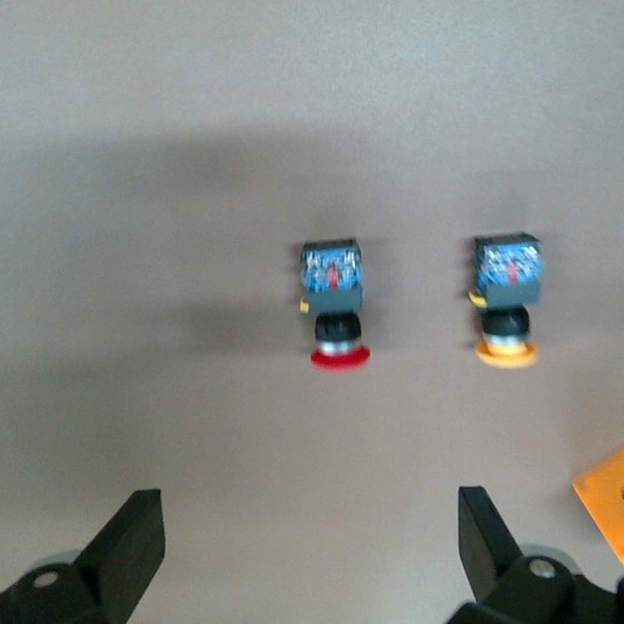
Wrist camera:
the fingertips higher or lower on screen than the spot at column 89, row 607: higher
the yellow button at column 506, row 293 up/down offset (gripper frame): up by 5.6 centimeters
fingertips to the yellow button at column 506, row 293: 18.3 centimeters
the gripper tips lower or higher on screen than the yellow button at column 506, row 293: lower
